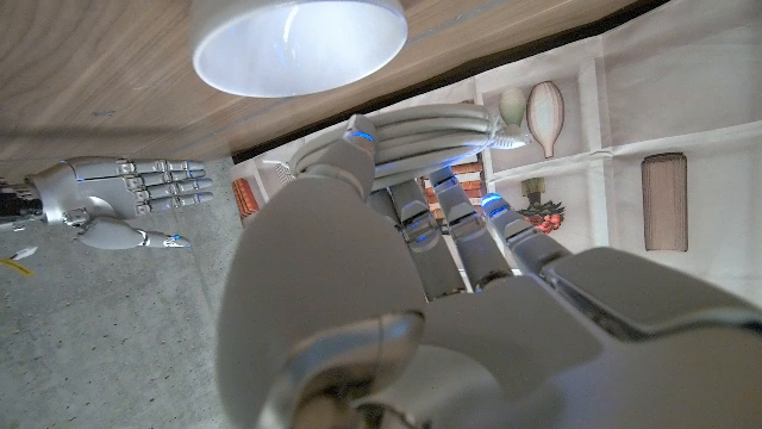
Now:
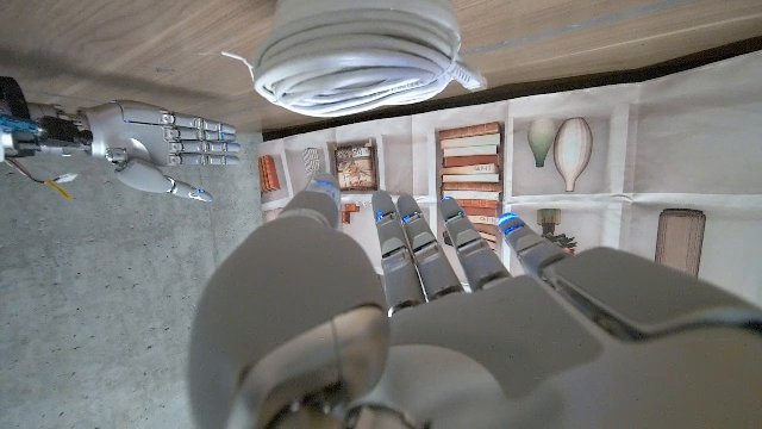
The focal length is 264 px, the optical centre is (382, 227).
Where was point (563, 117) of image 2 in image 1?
[531, 83]
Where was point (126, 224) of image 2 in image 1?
[103, 279]
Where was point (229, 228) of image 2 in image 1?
[214, 260]
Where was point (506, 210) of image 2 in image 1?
[490, 188]
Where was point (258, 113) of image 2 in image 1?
[224, 137]
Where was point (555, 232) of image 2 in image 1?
[542, 201]
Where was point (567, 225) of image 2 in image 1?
[552, 192]
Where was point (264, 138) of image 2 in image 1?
[235, 161]
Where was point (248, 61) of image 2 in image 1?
[192, 86]
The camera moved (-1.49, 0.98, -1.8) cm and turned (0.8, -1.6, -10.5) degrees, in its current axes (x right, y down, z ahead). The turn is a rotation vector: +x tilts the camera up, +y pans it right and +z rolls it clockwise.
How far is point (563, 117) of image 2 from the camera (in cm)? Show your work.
Same point in image 1: (531, 83)
Lens distortion: small, but non-square pixels can throw off triangulation
Depth ~ 49.5 cm
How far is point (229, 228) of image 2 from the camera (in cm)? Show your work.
Same point in image 1: (214, 260)
Lens distortion: small
Without the rotation = (214, 260) rotated by (-0.8, 1.6, 10.5) degrees = (221, 233)
Parallax in x = 221 - 229 = -8 px, too small to triangulate
Depth ~ 94.4 cm
